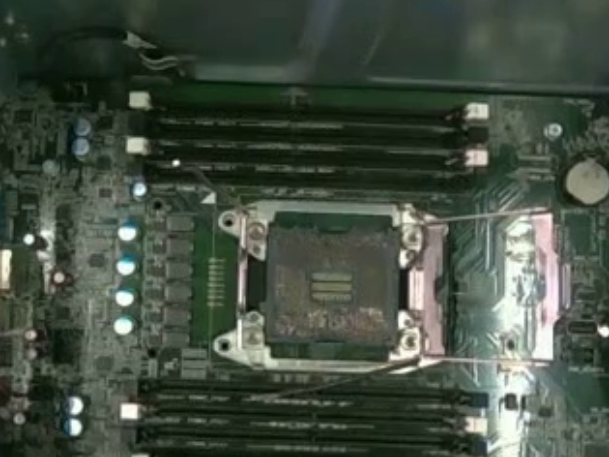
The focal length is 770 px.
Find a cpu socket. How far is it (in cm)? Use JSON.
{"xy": [339, 279], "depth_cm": 34.4}
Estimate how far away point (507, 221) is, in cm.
34.7
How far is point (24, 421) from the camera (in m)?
0.334
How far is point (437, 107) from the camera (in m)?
0.350
